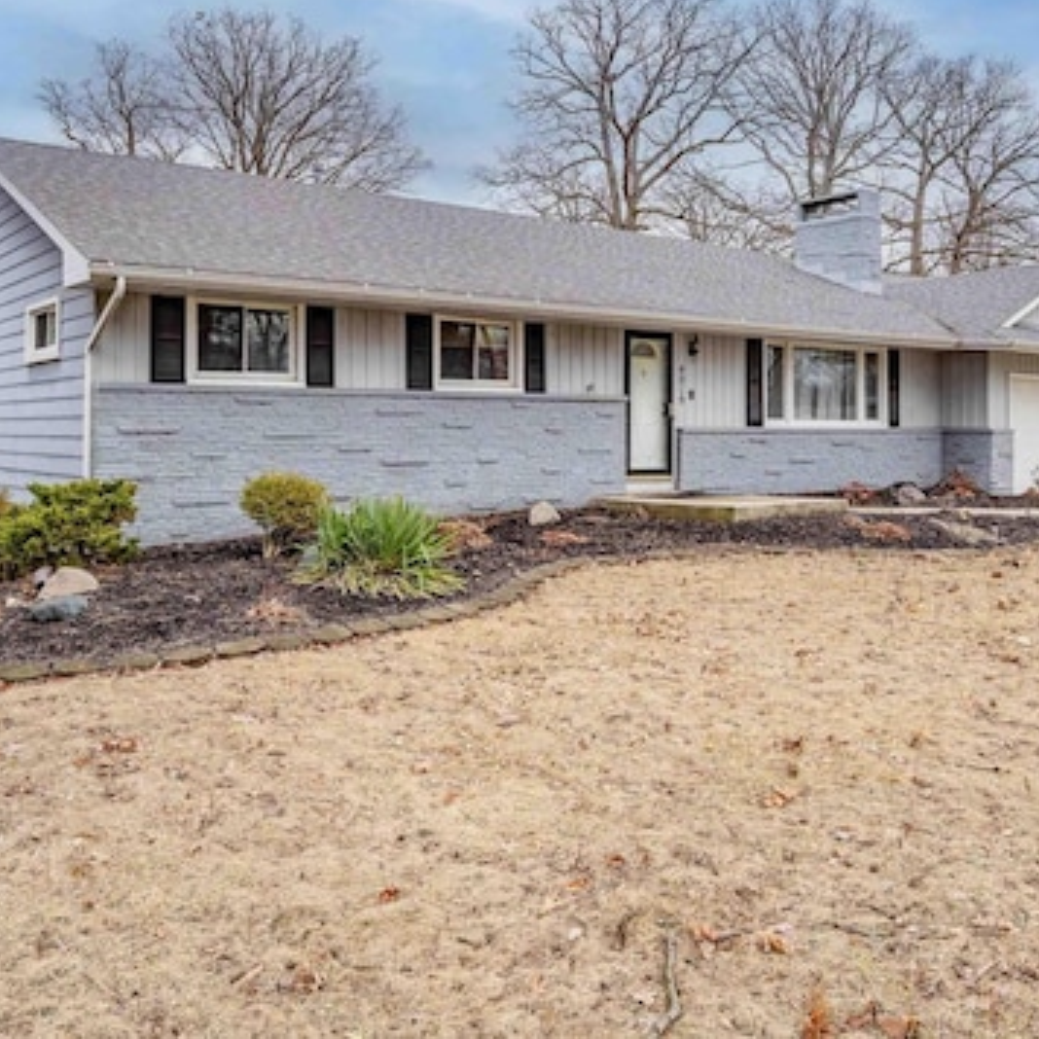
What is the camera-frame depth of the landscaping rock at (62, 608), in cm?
629.7
